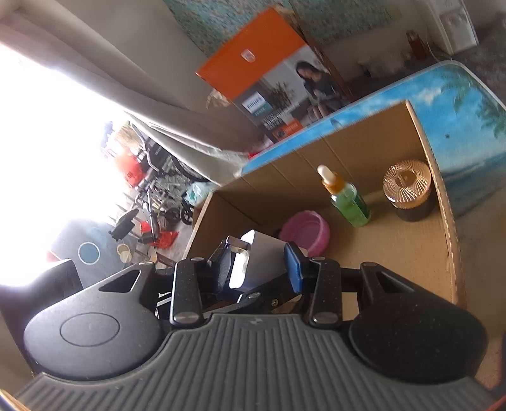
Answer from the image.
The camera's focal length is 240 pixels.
Question: Which is at a greater distance from the camera, the gold-lidded jar or the green dropper bottle?
Answer: green dropper bottle

Question: The green dropper bottle width? Answer in centimetres. Roughly is fine. Leave out the unit.
Answer: 3

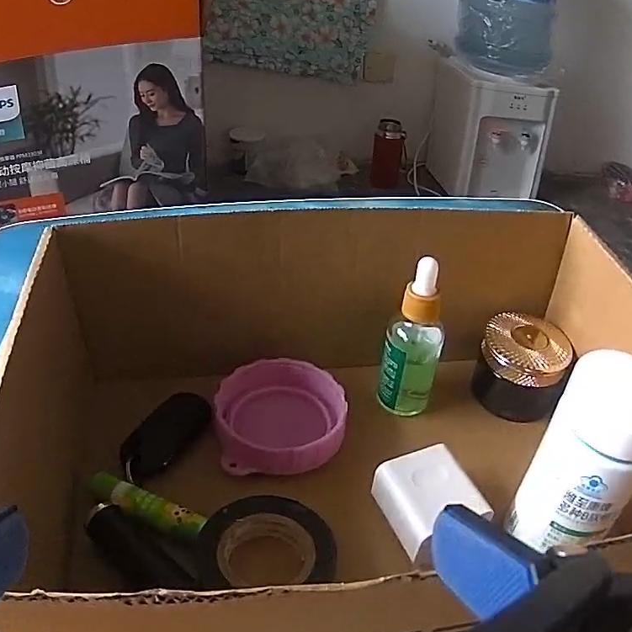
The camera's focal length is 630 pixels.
Question: Which is at a greater distance from the camera, the orange carton or the black case?
Answer: orange carton

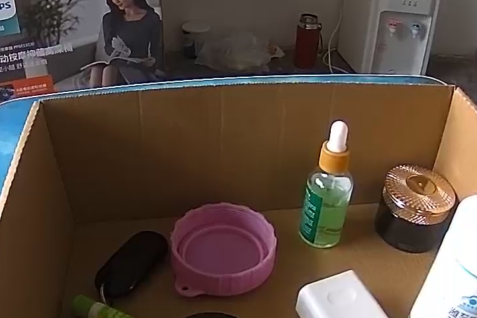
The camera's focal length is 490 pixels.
Question: Which is at a greater distance from the camera, the white vitamin bottle at (473, 281) or the black case?
Answer: black case

